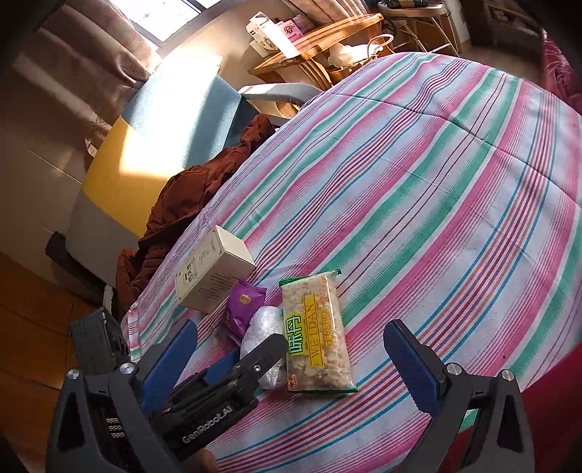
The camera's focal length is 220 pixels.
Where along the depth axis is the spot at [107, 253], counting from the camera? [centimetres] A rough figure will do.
83 centimetres.
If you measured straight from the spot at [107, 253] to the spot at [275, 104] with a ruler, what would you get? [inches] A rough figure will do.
47 inches.
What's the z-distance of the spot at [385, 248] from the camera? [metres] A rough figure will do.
0.18 metres.
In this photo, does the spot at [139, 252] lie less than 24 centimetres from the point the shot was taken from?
No.
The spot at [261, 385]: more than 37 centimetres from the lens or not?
No.
